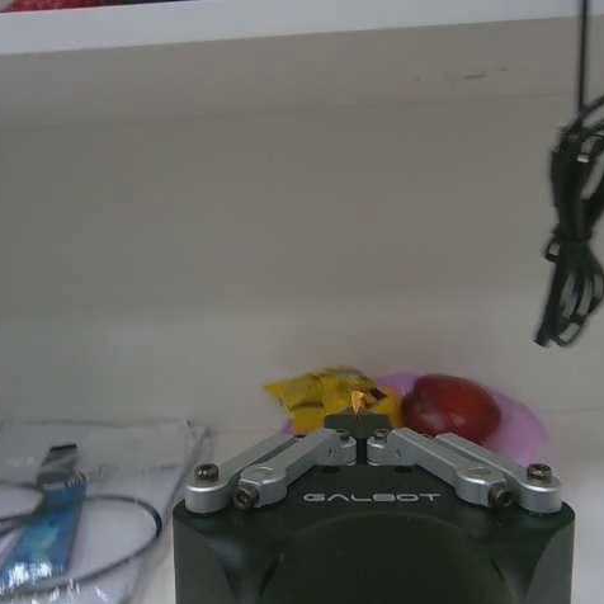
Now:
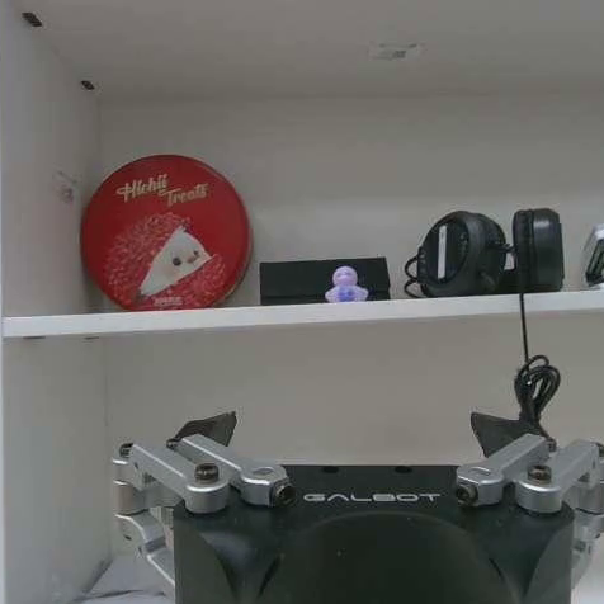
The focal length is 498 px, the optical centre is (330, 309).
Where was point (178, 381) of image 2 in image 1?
[49, 199]
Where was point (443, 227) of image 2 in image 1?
out of view
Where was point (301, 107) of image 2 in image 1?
out of view
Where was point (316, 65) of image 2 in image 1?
out of view
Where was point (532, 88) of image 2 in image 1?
out of view
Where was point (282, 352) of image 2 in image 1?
[195, 152]
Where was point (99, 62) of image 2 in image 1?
out of view
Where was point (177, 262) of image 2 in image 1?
out of view
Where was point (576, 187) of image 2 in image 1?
out of view
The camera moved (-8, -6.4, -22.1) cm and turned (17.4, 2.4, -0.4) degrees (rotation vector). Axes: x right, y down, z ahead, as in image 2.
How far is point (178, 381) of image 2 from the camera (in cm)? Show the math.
In image 1: (49, 199)
Lens distortion: small
Without the rotation = (49, 199) rotated by (-17.4, -2.4, 0.4) degrees = (27, 349)
Shift in x = 27 − 178 = -151 px
Pixels from centre = 27 − 330 = -303 px
Depth = (focal length × move right − pixels from centre × move ahead) / shift = (498 × (-8) − (-303) × (-22.1)) / (-151) = (-3984 − 6696.3) / (-151) = -10680.3 / (-151) = 70.7 cm
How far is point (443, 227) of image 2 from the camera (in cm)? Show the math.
In image 1: out of view, so can't triangulate
Depth by eye ≈ 54.8 cm
